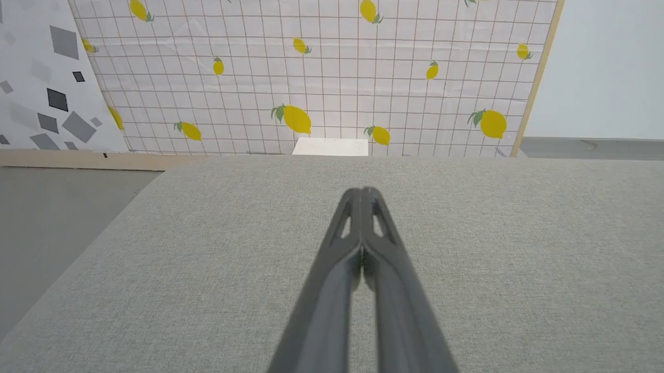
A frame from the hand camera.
Tell me how far into the scene the point at (334, 84) sits, measured from the camera. (in millimetres) 893 millimetres
Estimate the camera's range to the point at (315, 122). (in millimetres) 965 millimetres
How far off is the point at (544, 195) from whoever took this picture? (in millimetres) 359 millimetres
what's the real distance the point at (334, 84) to the point at (544, 195)
(in millimetres) 662 millimetres
How much distance separates the camera from the point at (613, 1)? (in millimetres) 840 millimetres
Tell me the distance from the camera to the point at (27, 64). (in millimetres) 916 millimetres
What's the camera's distance to the point at (70, 94)? (in millimetres) 967 millimetres
